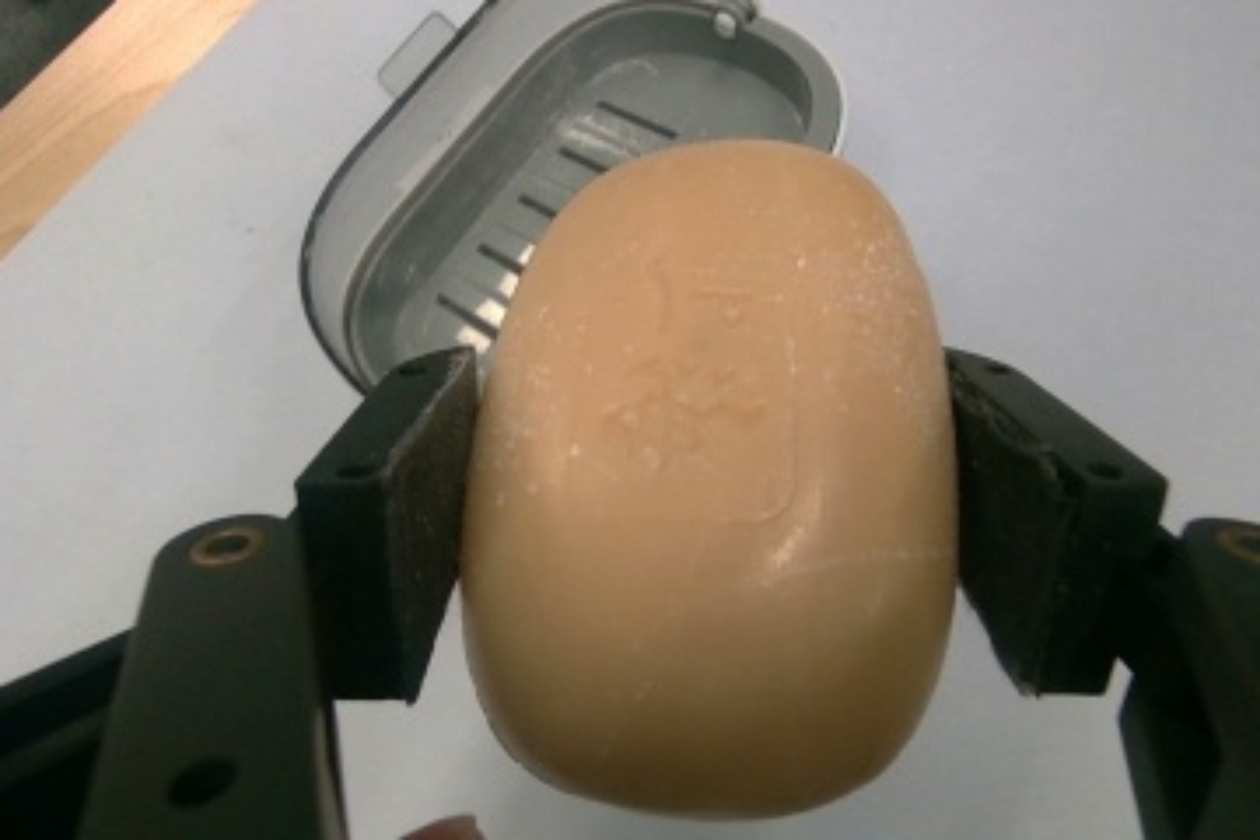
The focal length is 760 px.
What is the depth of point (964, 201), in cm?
21.7
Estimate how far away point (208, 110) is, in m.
0.23
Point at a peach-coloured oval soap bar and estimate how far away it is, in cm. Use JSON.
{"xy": [712, 533], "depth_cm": 7.6}
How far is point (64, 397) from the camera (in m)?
0.21
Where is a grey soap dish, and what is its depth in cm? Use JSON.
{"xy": [547, 92], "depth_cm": 19.3}
